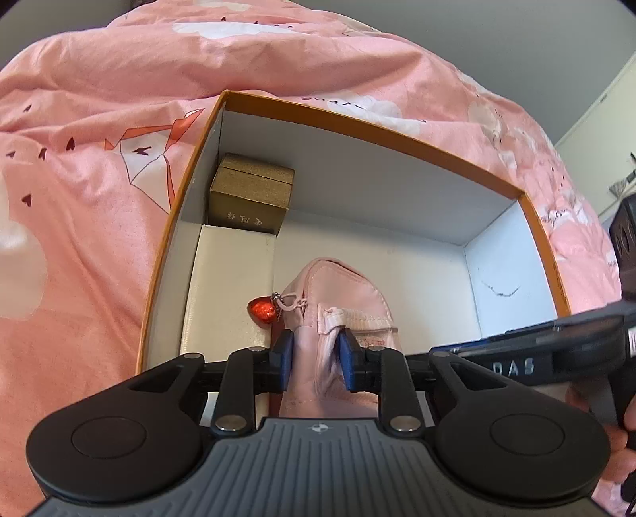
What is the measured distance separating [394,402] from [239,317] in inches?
5.21

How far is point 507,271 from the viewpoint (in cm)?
25.2

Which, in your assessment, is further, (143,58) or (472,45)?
(472,45)

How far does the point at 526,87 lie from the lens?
4.518ft

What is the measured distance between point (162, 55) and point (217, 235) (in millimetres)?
225

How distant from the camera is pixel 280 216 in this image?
0.205m

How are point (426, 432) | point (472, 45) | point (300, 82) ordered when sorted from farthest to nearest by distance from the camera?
point (472, 45), point (300, 82), point (426, 432)

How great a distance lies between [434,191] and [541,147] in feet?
3.415

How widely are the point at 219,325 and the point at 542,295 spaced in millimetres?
262

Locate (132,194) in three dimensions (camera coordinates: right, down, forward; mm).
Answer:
(-140, -53, 186)

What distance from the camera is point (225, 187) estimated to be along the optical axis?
0.615ft

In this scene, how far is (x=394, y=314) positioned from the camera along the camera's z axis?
25.2cm

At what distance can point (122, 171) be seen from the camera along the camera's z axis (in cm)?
18.9

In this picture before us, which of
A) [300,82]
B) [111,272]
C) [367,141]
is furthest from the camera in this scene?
[300,82]

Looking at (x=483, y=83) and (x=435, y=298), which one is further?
(x=483, y=83)

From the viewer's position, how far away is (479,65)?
135.8 centimetres

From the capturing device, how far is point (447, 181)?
23.3cm

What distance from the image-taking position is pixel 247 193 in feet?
0.631

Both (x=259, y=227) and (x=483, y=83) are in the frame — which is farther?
(x=483, y=83)

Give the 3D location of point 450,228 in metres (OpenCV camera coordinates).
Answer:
(0.139, -0.039, 0.292)

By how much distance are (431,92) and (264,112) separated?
32.1 centimetres

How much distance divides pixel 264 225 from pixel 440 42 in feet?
6.140

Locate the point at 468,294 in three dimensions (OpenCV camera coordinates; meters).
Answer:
(0.165, 0.034, 0.296)
